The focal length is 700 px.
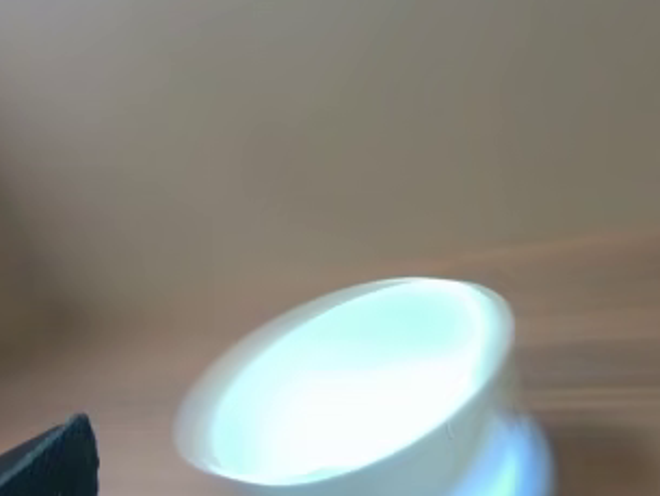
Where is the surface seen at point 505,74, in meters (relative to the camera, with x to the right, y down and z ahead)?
(0.156, -0.154, 0.600)

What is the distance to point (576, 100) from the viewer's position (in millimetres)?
578

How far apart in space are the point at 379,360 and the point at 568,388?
12.3 cm

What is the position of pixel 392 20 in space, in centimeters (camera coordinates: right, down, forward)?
(5.9, -20.8, 62.9)

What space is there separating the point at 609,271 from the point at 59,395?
586 mm

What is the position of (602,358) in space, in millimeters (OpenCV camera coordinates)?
(183, 74, 453)

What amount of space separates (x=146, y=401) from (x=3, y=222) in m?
0.524

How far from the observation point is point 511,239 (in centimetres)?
67.8

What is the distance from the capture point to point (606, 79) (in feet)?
1.823

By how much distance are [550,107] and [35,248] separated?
2.600ft

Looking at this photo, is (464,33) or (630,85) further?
(464,33)

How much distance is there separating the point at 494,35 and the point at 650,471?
0.383m

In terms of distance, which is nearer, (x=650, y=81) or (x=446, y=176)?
(x=650, y=81)

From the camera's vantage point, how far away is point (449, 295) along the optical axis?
403mm

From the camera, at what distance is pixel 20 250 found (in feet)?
3.626

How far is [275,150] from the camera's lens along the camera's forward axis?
0.773 m

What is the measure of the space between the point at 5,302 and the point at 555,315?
845 mm

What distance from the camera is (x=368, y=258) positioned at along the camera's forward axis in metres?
0.783

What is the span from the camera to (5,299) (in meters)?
1.091

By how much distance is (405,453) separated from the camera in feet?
0.982

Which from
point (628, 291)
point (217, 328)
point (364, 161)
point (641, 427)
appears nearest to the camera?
point (641, 427)

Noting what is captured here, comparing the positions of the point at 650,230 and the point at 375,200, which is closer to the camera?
the point at 650,230

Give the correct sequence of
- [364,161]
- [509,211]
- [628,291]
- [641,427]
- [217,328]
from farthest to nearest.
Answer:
[217,328] → [364,161] → [509,211] → [628,291] → [641,427]
